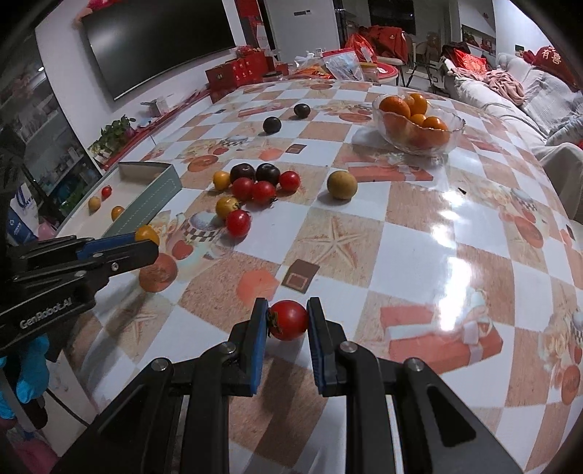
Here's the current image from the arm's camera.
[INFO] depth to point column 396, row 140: 22 cm
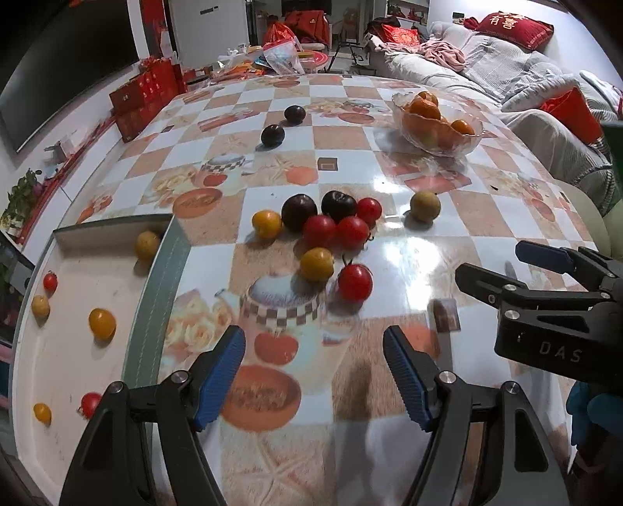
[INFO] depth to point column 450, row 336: 14 cm
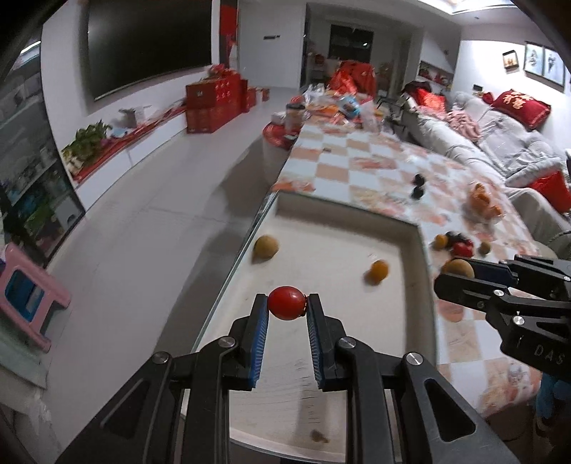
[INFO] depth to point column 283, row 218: 31 cm
